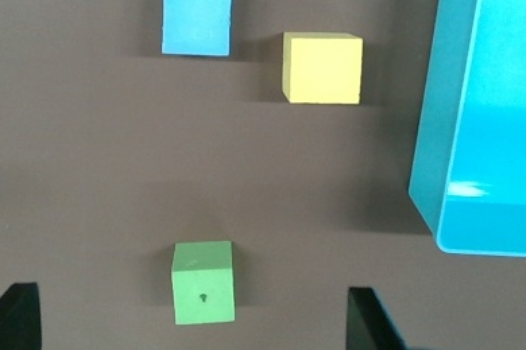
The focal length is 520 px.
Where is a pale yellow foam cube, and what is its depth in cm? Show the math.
Position in the image: (320, 59)
Opposite edges: (283, 67), (360, 67)
Apparent size = 360 - 283 = 77 px
Actual size ≈ 6.9 cm
Depth = focal length * actual size / apparent size = 520 * 6.9 / 77 = 46.6 cm
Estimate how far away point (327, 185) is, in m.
0.557
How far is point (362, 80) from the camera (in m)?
0.533
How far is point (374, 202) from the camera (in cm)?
56.3
